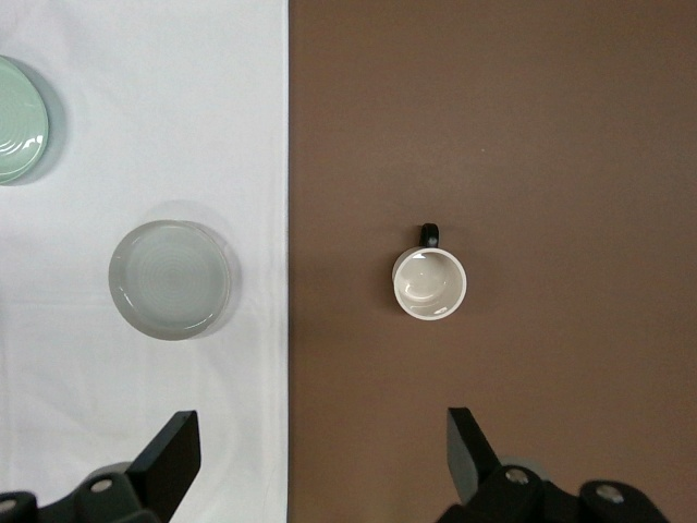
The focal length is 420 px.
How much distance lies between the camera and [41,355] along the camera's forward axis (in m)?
0.67

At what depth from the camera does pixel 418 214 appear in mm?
624

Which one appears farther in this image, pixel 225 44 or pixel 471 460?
pixel 225 44

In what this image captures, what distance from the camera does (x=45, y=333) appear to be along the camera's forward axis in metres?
0.67

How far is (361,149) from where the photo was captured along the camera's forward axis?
2.019 feet

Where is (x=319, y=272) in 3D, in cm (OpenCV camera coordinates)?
(-4.8, 1.5, 64.0)

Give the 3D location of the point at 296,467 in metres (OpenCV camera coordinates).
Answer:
(-0.088, 0.331, 0.677)

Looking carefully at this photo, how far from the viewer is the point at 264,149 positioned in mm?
620

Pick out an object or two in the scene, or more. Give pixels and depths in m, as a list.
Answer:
- pale green plate (16,121): 0.620 m
- gray plate (170,279): 0.643 m
- white mug (430,281): 0.631 m

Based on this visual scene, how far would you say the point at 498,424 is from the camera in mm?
656

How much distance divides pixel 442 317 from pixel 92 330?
21.48 inches

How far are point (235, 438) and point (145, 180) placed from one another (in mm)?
428

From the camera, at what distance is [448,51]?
0.59m

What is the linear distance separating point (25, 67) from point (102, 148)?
16.0cm

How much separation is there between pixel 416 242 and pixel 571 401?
0.34 metres

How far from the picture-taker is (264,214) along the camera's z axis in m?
0.63

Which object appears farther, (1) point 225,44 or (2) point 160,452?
(1) point 225,44

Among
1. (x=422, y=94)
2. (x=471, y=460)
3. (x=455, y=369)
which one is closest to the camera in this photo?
(x=471, y=460)
